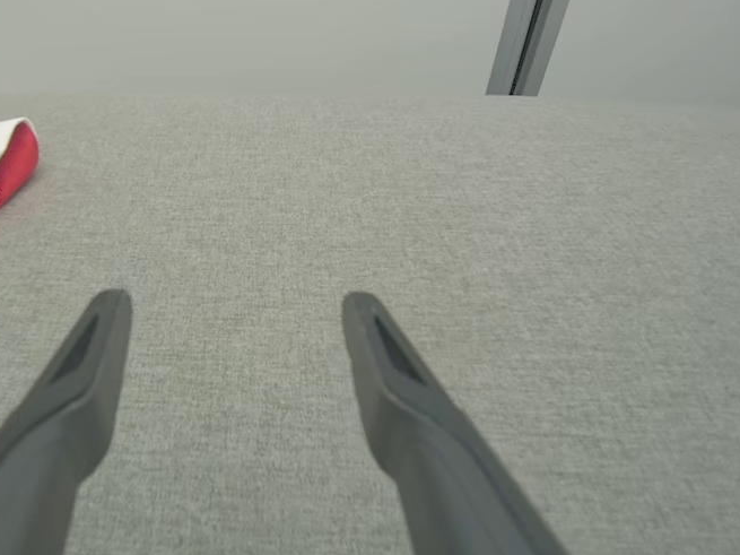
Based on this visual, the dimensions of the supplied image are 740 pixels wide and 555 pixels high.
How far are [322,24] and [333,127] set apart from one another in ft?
1.25

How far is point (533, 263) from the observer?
245 mm

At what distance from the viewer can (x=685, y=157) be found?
34.4 cm

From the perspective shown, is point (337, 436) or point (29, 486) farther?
point (337, 436)

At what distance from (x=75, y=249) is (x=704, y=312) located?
0.25 meters

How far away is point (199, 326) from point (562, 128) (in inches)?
10.49

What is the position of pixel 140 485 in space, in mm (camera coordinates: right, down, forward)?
(-65, 60, 150)

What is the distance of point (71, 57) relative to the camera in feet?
2.11

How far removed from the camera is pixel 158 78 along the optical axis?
67.2 cm

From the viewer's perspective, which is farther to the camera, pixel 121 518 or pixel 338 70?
pixel 338 70

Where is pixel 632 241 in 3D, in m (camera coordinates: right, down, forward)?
(0.111, -0.016, 0.264)

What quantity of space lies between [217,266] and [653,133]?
0.28m

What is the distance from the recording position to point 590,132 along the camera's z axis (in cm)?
36.1

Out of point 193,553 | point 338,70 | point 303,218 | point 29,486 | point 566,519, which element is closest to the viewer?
point 29,486

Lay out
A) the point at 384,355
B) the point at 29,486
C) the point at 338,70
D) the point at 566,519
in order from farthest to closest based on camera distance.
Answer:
the point at 338,70
the point at 566,519
the point at 384,355
the point at 29,486

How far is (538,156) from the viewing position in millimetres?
323

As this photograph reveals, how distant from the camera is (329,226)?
0.25 meters

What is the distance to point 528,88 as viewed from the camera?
74.4 centimetres

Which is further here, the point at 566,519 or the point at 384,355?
the point at 566,519

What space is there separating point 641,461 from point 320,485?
9.4 centimetres

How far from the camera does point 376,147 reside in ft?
1.04

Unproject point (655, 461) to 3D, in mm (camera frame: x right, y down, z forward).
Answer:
(82, 54, 181)

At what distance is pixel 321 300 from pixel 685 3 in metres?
0.68
